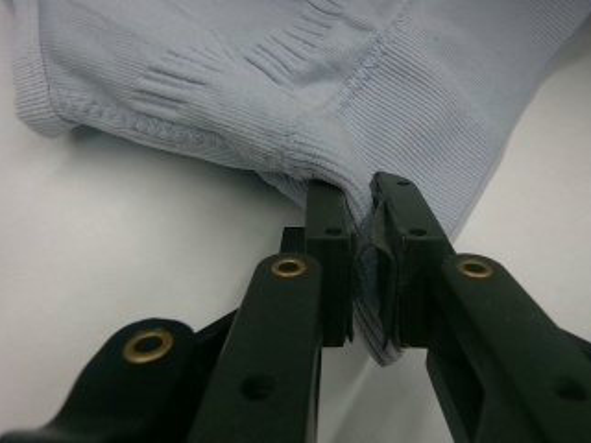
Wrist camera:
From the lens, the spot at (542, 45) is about six inches away.
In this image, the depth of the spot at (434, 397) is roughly four inches.
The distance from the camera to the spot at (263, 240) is five inches.
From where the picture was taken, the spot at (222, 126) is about four inches away.
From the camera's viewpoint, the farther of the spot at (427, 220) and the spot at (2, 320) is the spot at (2, 320).
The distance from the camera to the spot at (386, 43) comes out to six inches.
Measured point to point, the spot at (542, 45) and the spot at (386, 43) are three inches apart.
